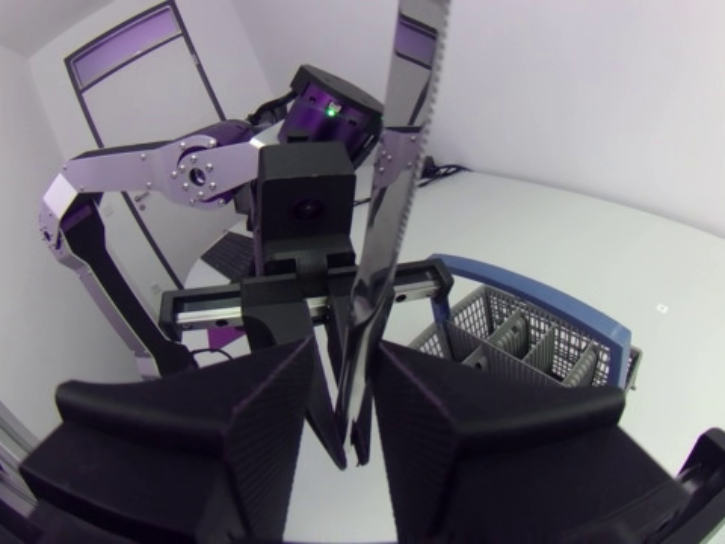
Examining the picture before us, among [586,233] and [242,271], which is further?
[242,271]

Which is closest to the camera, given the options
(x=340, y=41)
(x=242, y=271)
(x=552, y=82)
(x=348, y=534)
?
(x=348, y=534)

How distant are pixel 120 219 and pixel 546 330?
2.983m

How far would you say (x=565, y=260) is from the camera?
54.8cm

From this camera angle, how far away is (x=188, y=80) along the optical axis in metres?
2.176

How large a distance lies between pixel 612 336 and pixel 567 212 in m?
0.597

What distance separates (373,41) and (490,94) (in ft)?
1.807

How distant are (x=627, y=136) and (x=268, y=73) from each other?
2.545 meters

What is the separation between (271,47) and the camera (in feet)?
6.378

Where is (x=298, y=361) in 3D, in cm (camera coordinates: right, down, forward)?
(-1.5, 2.2, 7.9)

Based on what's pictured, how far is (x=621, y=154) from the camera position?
1.814 ft

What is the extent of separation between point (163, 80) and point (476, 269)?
289.4cm

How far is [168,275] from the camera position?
8.592 ft

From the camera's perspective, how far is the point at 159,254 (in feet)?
8.309

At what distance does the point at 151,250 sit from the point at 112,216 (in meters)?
0.458

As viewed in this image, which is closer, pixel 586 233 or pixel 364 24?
pixel 586 233

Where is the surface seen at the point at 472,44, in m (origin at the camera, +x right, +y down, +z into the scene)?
(0.300, -0.596, 0.732)

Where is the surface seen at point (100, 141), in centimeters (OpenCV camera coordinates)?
(-210.2, -103.1, 201.9)

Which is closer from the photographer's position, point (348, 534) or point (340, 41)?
point (348, 534)

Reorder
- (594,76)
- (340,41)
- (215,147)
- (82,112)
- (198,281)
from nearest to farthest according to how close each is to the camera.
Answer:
(215,147) → (594,76) → (198,281) → (340,41) → (82,112)

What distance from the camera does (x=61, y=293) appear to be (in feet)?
4.553

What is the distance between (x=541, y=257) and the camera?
0.582 metres

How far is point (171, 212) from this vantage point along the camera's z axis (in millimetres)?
2481
